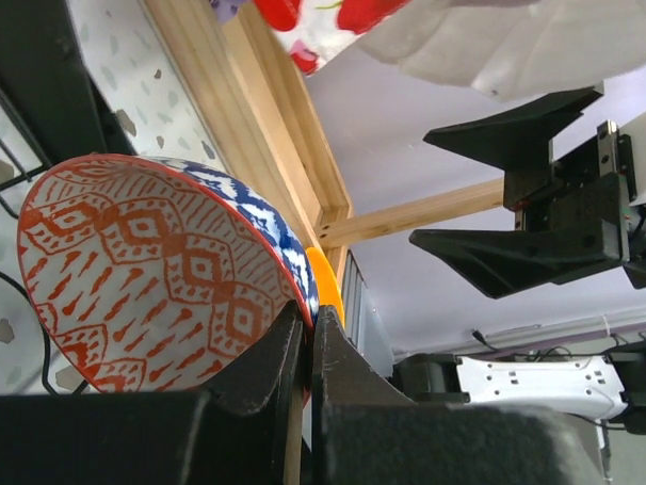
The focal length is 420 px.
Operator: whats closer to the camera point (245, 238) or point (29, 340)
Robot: Between point (245, 238) and point (29, 340), the lens is nearest to point (245, 238).
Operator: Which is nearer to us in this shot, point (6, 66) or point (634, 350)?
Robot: Between point (6, 66) and point (634, 350), the one closer to the camera is point (6, 66).
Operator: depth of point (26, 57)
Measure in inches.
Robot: Looking through the camera, point (26, 57) is about 7.3 inches away.
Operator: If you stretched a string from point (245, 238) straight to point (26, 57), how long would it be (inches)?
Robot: Straight-line distance, point (245, 238) to point (26, 57): 5.3 inches.
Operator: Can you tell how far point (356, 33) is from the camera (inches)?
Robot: The photo places point (356, 33) at a depth of 8.0 inches.
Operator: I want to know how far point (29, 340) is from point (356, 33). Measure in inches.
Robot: The vector from point (29, 340) to point (356, 33) has a length of 8.5 inches.
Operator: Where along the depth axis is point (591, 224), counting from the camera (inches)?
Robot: In camera coordinates, point (591, 224) has a depth of 9.0 inches.
